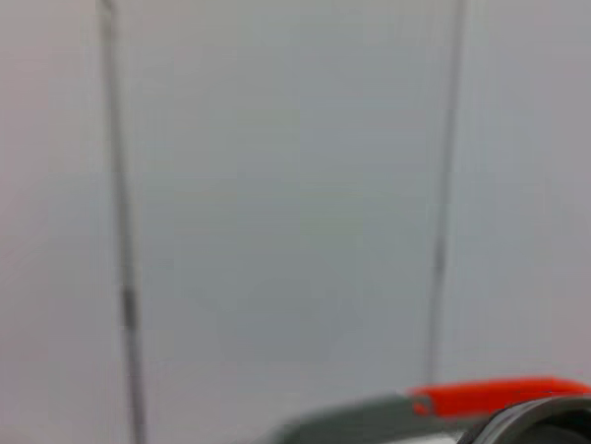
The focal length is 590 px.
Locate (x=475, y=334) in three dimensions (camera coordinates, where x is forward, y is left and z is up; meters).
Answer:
(0.643, -0.194, -0.121)

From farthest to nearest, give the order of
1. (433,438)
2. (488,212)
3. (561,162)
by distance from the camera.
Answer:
(488,212) → (561,162) → (433,438)

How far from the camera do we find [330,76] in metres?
0.618

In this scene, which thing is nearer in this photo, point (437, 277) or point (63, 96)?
point (63, 96)

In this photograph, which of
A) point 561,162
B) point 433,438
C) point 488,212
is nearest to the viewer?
point 433,438

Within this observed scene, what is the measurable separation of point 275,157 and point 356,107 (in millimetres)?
101

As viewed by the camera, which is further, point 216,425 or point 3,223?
point 216,425

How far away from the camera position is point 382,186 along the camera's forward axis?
66.8 centimetres

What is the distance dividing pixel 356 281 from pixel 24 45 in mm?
417

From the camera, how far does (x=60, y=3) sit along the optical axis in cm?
54.3

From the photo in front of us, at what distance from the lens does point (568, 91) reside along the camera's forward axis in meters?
0.508

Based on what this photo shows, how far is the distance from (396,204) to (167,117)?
0.886 feet

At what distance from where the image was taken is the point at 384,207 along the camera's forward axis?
0.677m

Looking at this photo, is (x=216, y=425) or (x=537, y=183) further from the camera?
(x=216, y=425)

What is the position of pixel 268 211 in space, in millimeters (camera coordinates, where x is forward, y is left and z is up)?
(643, 29, 12)

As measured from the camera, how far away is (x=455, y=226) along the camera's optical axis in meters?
0.661

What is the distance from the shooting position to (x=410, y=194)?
26.78 inches

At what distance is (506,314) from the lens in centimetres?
59.2

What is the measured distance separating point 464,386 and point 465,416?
0.024 m

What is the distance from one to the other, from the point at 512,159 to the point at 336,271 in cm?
22.8

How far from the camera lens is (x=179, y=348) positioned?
0.663 meters

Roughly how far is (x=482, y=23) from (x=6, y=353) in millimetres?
589

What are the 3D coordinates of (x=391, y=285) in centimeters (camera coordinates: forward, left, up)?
(71.0, -11.5, -7.6)
